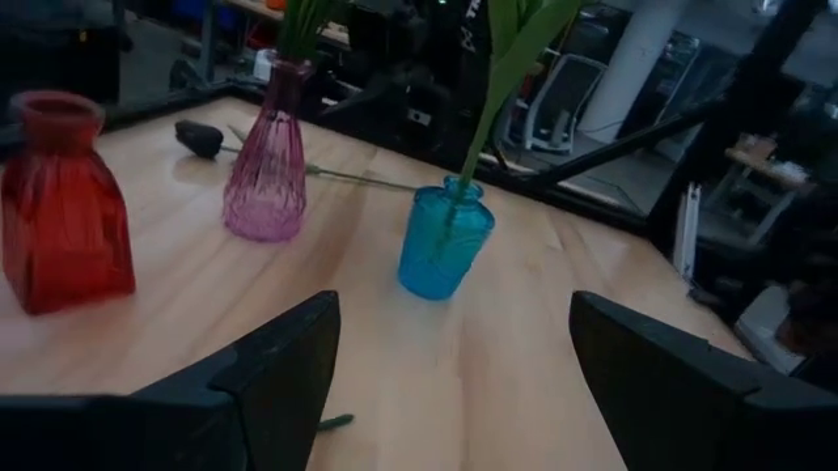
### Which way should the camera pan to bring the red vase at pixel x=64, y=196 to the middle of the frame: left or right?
left

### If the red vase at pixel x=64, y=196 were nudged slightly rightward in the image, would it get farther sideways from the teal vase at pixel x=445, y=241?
no

